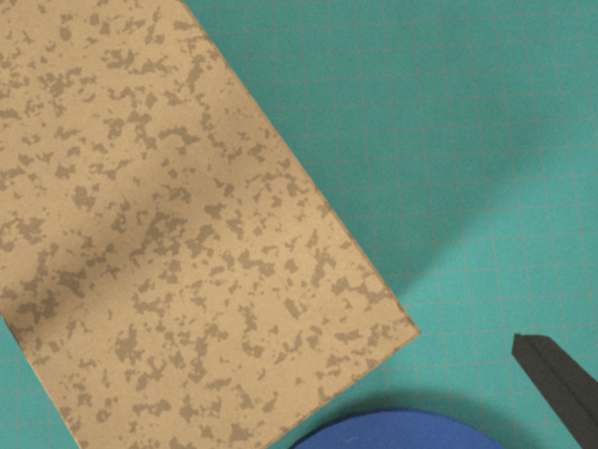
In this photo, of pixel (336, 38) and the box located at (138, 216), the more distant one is pixel (336, 38).
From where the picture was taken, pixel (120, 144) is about 8.9cm away.
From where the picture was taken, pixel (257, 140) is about 8.9cm away.
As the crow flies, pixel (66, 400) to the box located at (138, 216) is 3.6cm.
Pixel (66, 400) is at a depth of 8.4cm.
